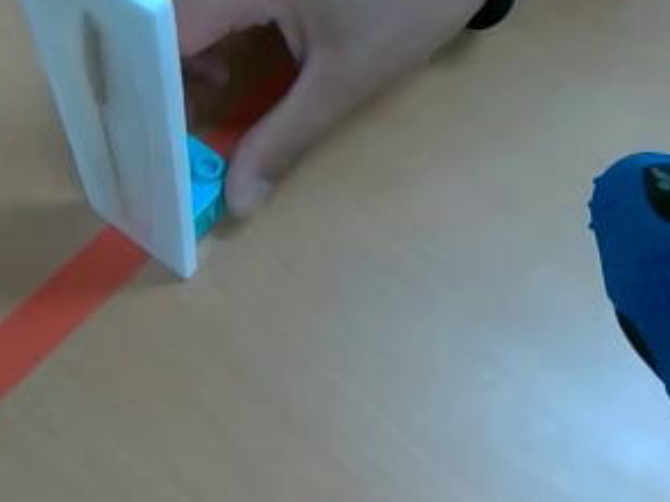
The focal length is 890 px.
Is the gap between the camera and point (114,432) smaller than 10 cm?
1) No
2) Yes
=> 1)
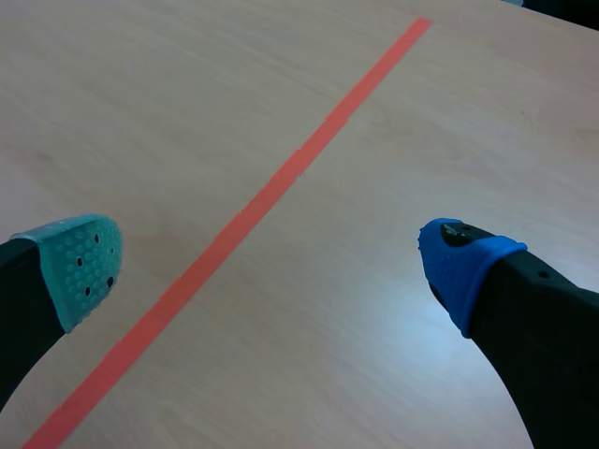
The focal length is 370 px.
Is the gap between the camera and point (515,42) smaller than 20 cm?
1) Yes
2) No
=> 2)
